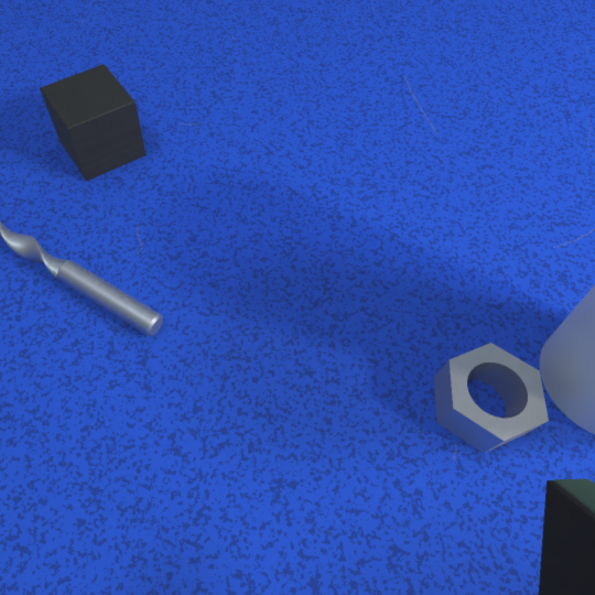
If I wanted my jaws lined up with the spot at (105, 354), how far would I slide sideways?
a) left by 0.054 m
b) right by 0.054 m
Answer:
a)
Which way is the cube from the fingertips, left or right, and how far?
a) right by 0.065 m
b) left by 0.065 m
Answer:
b)
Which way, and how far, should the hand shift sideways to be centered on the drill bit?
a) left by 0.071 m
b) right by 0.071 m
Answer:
a)
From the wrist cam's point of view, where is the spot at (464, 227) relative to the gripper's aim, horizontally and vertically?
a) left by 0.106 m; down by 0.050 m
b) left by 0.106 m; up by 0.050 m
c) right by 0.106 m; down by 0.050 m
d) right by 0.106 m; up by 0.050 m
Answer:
d)
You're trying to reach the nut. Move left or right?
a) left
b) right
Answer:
b)
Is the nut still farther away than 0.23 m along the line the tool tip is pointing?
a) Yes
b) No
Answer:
b)
